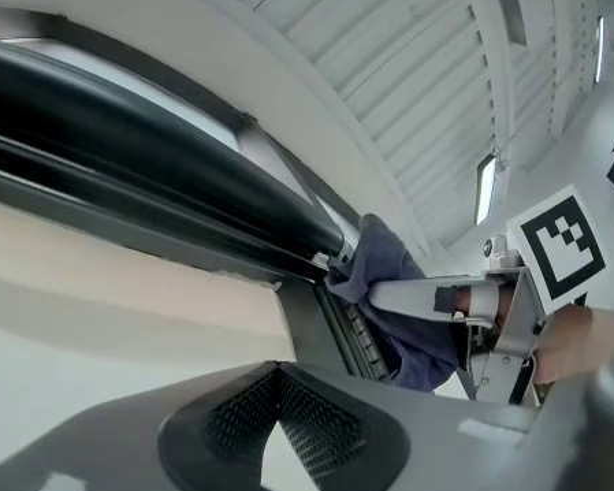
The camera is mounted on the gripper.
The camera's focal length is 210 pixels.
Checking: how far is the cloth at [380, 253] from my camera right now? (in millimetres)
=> That's 176 mm.
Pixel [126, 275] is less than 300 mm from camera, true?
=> yes
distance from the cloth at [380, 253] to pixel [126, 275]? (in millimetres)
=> About 209 mm, straight-line.
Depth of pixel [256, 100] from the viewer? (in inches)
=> Maybe 31.8 in.
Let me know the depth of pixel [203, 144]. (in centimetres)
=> Approximately 12.2 cm.
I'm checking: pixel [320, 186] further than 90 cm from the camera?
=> yes
